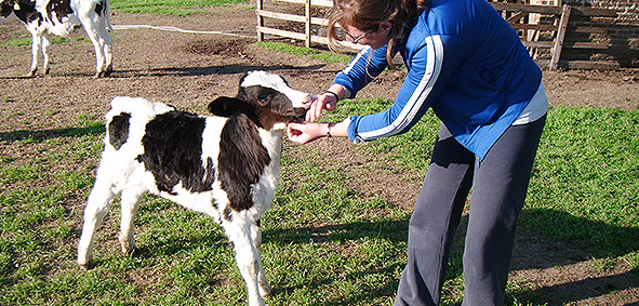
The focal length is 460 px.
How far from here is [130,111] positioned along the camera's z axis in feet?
11.8

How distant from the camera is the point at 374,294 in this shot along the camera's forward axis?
355cm

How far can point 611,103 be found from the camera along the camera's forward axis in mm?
7824

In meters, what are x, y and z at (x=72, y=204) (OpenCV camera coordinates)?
(-2.47, 0.52, 4.67)

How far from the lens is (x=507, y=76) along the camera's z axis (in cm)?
243

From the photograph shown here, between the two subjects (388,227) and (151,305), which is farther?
(388,227)

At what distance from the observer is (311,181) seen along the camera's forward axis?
523 centimetres

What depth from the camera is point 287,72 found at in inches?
391

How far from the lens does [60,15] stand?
371 inches

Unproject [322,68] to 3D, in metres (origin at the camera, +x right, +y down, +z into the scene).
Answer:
(0.07, -1.86, 10.24)

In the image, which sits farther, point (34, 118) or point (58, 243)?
point (34, 118)

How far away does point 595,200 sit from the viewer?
4761mm

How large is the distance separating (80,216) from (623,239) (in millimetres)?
5015

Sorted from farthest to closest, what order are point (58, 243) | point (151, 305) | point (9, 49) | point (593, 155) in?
1. point (9, 49)
2. point (593, 155)
3. point (58, 243)
4. point (151, 305)

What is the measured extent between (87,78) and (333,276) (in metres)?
7.78

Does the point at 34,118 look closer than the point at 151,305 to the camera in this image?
No

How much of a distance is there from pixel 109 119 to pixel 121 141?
0.26 metres

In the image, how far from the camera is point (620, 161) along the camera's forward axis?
550 cm

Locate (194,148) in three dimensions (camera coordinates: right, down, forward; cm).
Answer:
(-89, -3, 331)

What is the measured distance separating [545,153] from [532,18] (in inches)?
265

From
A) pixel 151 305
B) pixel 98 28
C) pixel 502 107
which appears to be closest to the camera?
pixel 502 107

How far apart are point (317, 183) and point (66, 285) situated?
260 cm

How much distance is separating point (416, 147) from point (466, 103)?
357 cm
